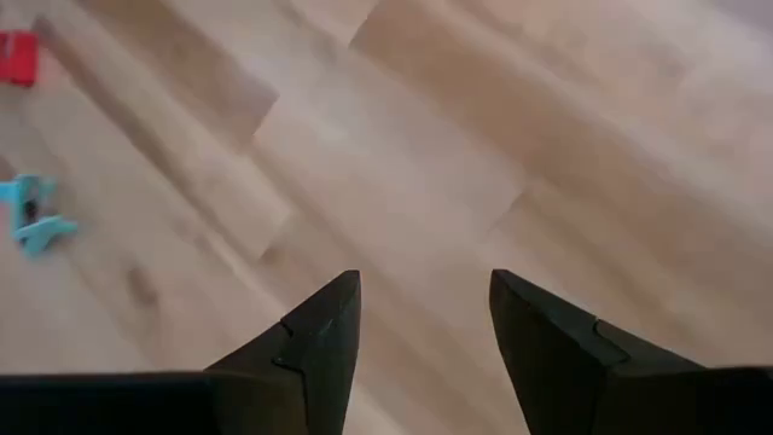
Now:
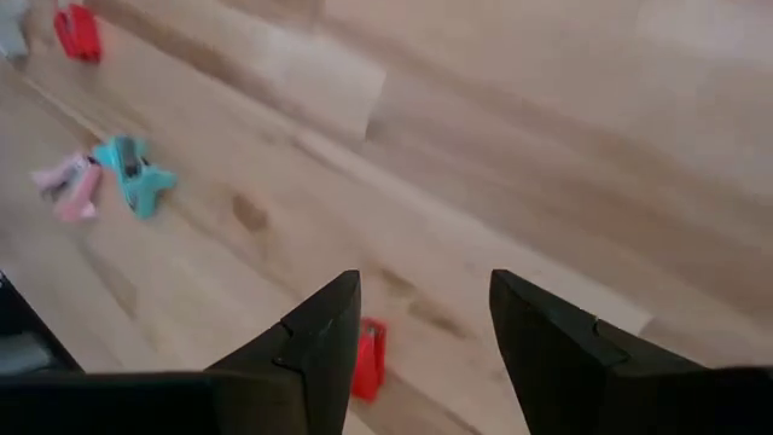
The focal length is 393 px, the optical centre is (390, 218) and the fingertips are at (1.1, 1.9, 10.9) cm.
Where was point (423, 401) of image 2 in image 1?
out of view
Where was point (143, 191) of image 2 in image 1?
[37, 232]
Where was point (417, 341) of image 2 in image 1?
out of view
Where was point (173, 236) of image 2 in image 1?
[57, 282]
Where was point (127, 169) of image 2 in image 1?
[26, 205]
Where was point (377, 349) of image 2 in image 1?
out of view
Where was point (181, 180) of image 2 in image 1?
[82, 234]
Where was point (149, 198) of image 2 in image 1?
[42, 239]
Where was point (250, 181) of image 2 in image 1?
[151, 260]
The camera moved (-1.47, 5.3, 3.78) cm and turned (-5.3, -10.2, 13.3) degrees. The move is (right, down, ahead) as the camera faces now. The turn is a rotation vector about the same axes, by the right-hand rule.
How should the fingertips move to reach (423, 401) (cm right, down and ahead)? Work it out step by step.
Same point in image 1: out of view, so can't triangulate
Depth ≈ 19.1 cm
Right of the camera = (x − centre x) × depth ÷ focal length = (423 − 390) × 19.1 ÷ 393 = 1.6 cm
Down from the camera = (y − centre y) × depth ÷ focal length = (401 − 218) × 19.1 ÷ 393 = 8.9 cm
From the fingertips = (right, down, depth) − fingertips = (1.6, 8.9, 19.1) − (1.1, 1.9, 10.9) = (0.5, 7.0, 8.2) cm
If I closed now, would that point be between the fingertips? no
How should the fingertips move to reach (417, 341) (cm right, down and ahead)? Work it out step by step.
Same point in image 1: out of view, so can't triangulate
Depth ≈ 19.1 cm
Right of the camera = (x − centre x) × depth ÷ focal length = (417 − 390) × 19.1 ÷ 393 = 1.3 cm
Down from the camera = (y − centre y) × depth ÷ focal length = (341 − 218) × 19.1 ÷ 393 = 6.0 cm
From the fingertips = (right, down, depth) − fingertips = (1.3, 6.0, 19.1) − (1.1, 1.9, 10.9) = (0.2, 4.1, 8.2) cm
If I closed now, would that point be between the fingertips? no
